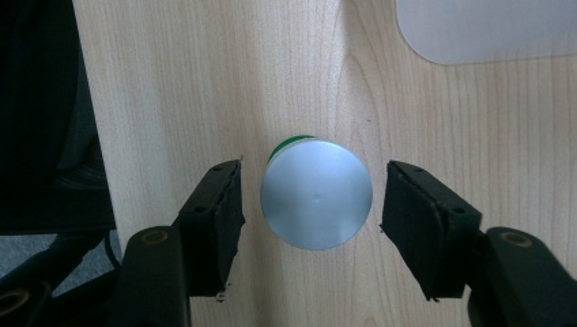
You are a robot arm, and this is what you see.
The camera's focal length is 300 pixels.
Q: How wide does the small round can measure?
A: 3.8 cm.
